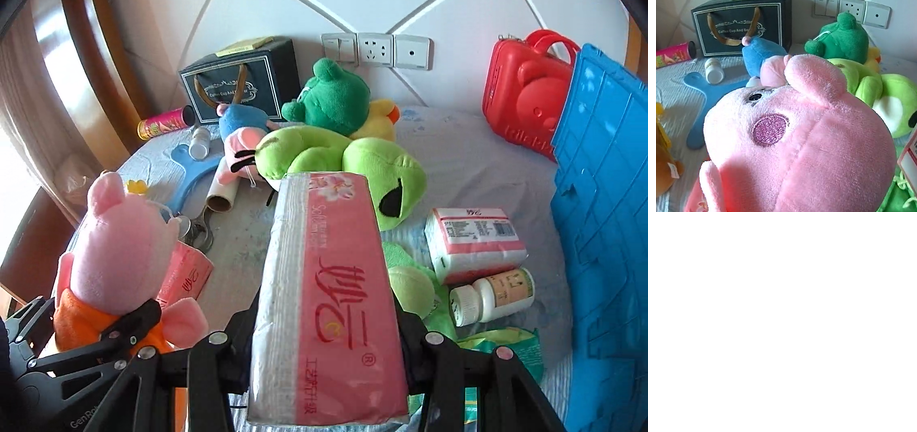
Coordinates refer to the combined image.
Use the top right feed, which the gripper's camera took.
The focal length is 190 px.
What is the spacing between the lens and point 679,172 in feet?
0.900

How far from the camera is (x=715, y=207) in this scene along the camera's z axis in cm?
6.5

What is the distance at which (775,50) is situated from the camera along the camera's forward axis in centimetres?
39.5

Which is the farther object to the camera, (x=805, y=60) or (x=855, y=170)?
(x=805, y=60)

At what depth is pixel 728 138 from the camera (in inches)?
3.58

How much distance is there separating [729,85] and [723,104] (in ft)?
1.167

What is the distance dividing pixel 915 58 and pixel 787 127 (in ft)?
2.457

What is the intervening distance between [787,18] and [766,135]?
0.506 metres

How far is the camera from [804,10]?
572mm

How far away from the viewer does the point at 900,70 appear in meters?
0.536

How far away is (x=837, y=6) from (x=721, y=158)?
0.608m

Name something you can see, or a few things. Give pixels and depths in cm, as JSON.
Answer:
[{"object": "pink pig plush", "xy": [797, 150], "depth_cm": 7.5}, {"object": "blue boomerang", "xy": [706, 101], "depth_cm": 40.4}]

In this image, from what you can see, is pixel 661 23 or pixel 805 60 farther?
pixel 661 23

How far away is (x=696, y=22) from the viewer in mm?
503

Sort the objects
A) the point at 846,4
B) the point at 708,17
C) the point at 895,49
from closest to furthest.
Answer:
the point at 708,17
the point at 846,4
the point at 895,49

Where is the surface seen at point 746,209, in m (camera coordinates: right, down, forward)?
(-0.017, 0.043, 0.071)

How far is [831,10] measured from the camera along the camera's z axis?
554 mm

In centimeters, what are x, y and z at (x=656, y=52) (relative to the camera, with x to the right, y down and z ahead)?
(-45.9, -22.6, 56.0)
